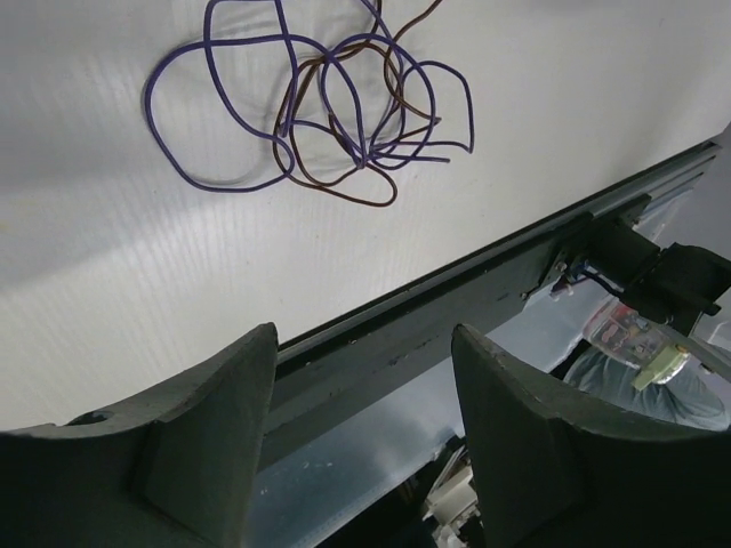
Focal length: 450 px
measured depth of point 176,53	5 inches.
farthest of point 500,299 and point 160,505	Point 500,299.
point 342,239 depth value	10 inches.
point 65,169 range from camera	6 inches.
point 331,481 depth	22 inches.
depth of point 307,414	15 inches.
